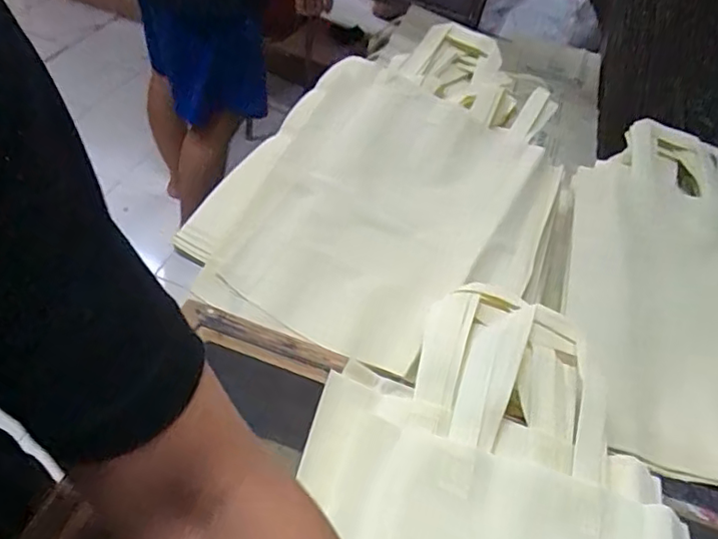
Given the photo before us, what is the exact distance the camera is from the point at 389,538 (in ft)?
1.42

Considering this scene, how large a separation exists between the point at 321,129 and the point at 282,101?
1729 millimetres

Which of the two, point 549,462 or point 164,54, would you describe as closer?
point 549,462

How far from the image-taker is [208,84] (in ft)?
5.06

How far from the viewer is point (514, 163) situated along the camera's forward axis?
779mm

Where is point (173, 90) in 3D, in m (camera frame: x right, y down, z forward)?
(-0.476, -0.461, 1.541)

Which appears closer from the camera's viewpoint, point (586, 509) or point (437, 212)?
point (586, 509)

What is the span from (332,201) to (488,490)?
0.38 m

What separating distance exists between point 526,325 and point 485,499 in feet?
0.59

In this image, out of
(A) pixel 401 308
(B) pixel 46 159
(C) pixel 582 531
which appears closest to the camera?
(B) pixel 46 159

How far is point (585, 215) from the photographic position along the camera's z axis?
2.614 feet

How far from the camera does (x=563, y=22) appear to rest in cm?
251.3

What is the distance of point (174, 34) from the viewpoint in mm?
1475

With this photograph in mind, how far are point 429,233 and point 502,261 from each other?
0.09m

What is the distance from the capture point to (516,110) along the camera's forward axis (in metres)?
0.88

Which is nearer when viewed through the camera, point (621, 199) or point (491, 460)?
point (491, 460)

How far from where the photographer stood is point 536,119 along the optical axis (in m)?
0.82

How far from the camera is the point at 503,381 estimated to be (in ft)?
1.69

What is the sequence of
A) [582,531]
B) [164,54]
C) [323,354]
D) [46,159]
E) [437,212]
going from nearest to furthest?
1. [46,159]
2. [582,531]
3. [323,354]
4. [437,212]
5. [164,54]

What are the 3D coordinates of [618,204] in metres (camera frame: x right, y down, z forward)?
(0.353, -0.088, 0.791)

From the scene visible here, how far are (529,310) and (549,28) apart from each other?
240.6cm

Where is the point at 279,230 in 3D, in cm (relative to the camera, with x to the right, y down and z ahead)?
(-9.1, -4.5, 68.8)

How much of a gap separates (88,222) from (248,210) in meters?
0.45
